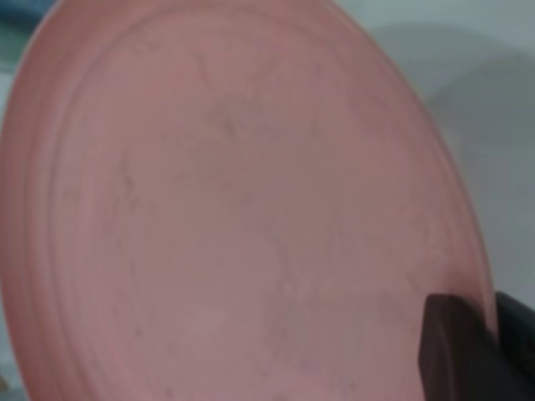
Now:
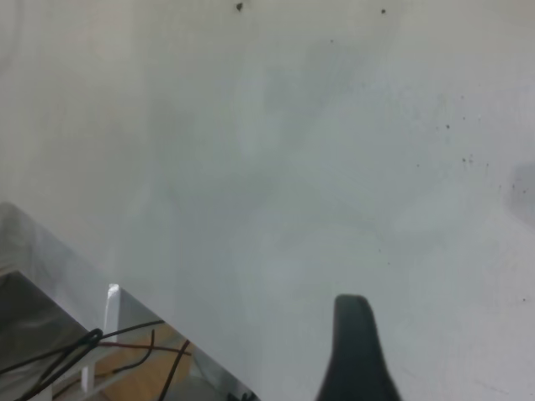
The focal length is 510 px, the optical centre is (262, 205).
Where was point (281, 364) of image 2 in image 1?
out of view
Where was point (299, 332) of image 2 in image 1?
out of view
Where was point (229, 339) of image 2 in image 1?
out of view
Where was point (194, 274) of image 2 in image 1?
out of view
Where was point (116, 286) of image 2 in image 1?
out of view
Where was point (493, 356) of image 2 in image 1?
out of view
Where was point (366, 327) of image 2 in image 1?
on the gripper
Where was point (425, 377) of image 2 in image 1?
out of view
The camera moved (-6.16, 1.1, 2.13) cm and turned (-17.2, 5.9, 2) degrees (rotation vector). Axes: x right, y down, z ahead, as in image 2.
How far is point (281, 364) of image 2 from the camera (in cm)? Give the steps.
Match in image 1: out of view, so can't triangulate
Depth ≈ 33.3 cm
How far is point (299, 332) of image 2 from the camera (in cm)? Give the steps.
Match in image 1: out of view, so can't triangulate
Depth ≈ 31.6 cm
